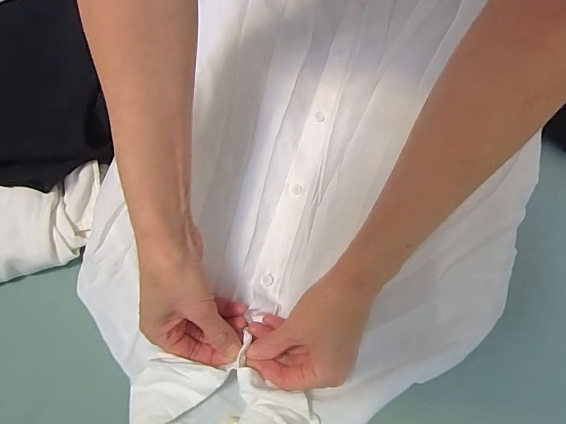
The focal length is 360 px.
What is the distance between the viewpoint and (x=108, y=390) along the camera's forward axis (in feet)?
1.30

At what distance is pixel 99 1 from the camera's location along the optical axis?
0.23 m

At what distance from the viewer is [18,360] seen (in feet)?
1.17

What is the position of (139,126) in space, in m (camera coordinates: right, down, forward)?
(-0.097, -0.058, 0.253)

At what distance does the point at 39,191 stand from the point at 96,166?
56mm

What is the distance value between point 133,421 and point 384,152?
348 mm

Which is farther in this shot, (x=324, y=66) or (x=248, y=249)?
(x=324, y=66)

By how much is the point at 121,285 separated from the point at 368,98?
33.2 centimetres

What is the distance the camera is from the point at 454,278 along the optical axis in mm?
315

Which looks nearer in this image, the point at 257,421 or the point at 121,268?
the point at 257,421

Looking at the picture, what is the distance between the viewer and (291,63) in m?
0.42

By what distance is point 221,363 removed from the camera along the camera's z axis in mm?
313

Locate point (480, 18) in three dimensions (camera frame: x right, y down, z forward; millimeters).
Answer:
(125, -123, 220)

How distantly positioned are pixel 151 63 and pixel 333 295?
0.20 m

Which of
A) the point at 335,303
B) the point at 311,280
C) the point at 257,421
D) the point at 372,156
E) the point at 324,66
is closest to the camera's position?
the point at 335,303

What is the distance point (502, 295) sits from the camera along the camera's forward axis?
32.0 centimetres

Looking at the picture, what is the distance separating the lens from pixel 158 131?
0.851 feet

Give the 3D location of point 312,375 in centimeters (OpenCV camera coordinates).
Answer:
(2.4, 12.7, 27.1)

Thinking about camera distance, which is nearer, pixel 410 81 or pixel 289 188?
pixel 289 188

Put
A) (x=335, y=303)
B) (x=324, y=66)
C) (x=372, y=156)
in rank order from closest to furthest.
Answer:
(x=335, y=303), (x=372, y=156), (x=324, y=66)

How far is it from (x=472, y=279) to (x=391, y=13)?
1.095 ft

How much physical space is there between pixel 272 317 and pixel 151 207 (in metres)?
0.15

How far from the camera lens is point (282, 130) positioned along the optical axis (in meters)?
0.40
